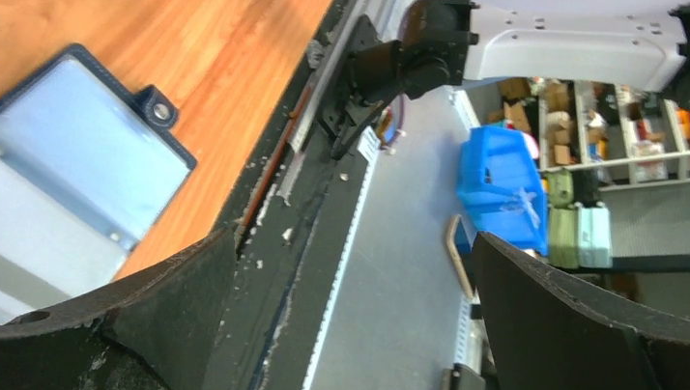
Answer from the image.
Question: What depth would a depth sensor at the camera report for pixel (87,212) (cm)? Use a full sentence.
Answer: The depth of pixel (87,212) is 23.5 cm.

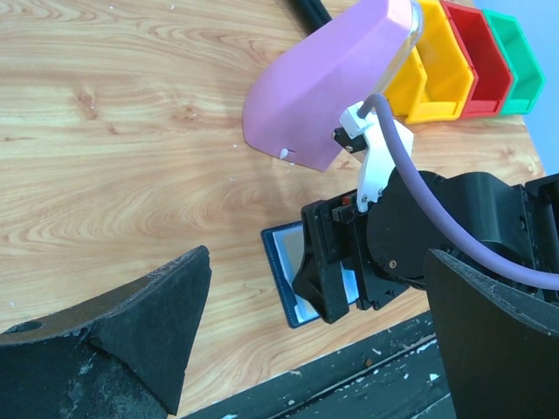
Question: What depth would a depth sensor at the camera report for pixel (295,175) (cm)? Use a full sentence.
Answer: The depth of pixel (295,175) is 43.4 cm.

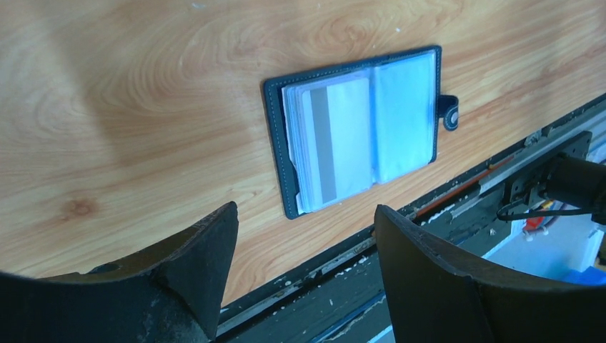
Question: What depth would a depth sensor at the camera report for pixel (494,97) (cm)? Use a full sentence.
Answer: The depth of pixel (494,97) is 31.8 cm.

